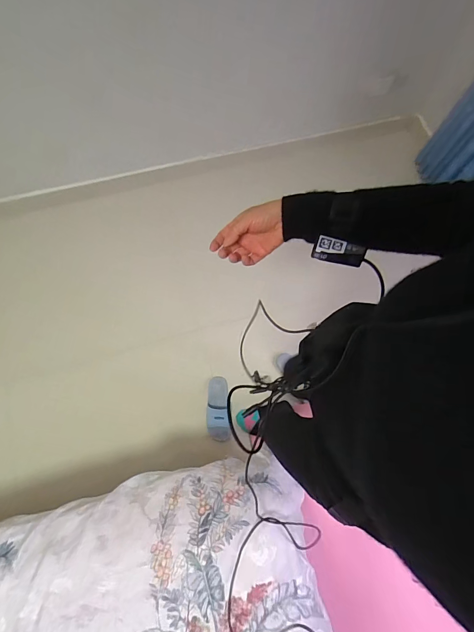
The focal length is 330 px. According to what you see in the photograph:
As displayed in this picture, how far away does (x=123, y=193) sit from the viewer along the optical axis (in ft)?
5.548

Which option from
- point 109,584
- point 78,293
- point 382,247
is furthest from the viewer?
point 78,293

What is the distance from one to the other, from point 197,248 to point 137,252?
14.31 inches

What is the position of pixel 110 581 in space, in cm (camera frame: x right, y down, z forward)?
(-27.0, 56.6, 71.3)

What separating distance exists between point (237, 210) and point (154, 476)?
1.575m

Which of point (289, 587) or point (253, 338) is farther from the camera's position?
point (253, 338)

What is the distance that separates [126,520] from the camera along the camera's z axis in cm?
78.6

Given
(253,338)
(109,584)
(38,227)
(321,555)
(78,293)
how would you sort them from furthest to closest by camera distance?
(78,293), (38,227), (253,338), (321,555), (109,584)

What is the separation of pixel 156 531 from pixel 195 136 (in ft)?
4.827

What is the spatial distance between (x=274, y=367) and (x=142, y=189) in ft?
3.632

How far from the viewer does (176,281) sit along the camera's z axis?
2069 millimetres

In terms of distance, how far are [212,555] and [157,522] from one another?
5.72 inches

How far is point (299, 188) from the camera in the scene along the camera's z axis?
2.005m

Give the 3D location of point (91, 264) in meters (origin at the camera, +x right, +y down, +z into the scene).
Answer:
(-0.840, -0.300, 1.932)

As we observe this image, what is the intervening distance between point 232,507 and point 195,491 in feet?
0.324

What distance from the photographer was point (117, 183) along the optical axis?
1.634 metres

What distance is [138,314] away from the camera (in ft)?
6.952

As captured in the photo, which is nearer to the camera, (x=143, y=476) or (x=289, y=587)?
(x=289, y=587)

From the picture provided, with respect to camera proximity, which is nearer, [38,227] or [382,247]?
[382,247]

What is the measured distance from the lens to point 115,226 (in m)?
1.844

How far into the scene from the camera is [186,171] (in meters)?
1.666

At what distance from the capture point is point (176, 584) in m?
0.713

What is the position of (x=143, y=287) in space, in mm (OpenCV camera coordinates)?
(-591, -182, 2112)
